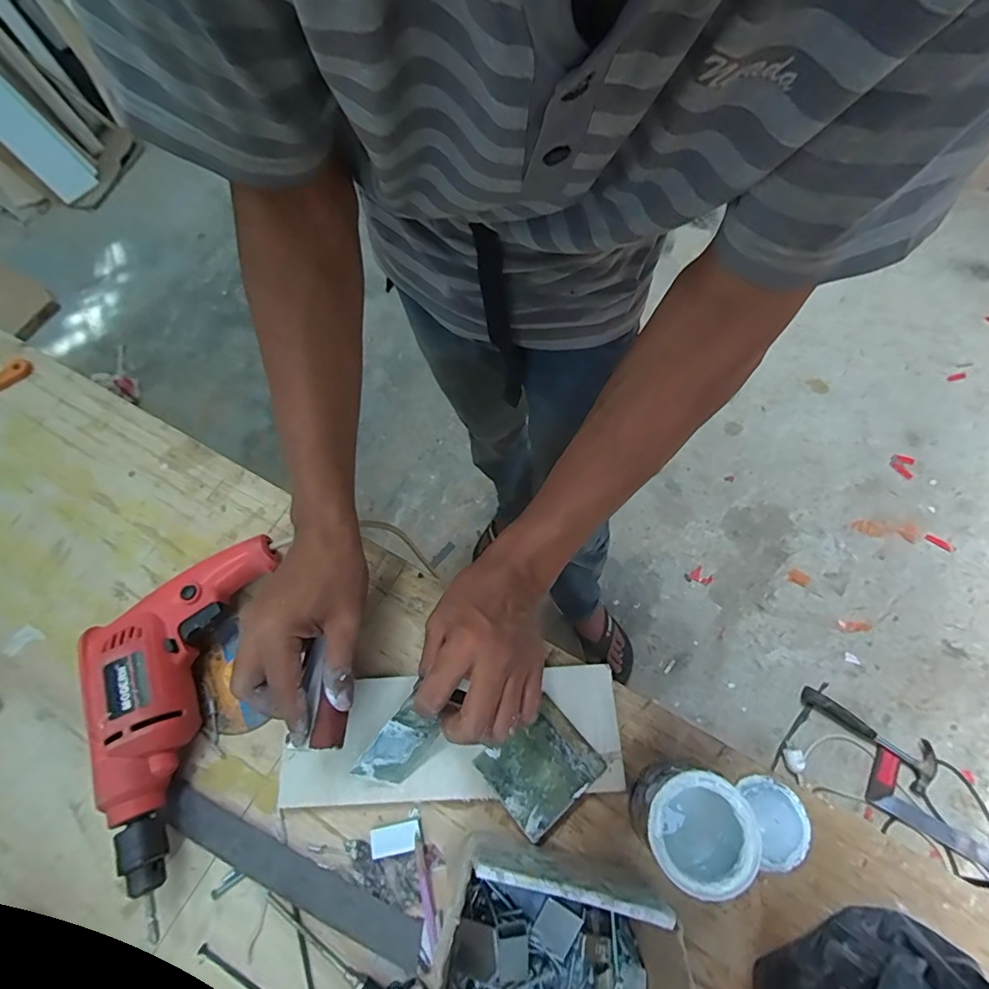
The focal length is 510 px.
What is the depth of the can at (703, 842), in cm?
36.8
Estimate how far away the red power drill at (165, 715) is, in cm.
43.3
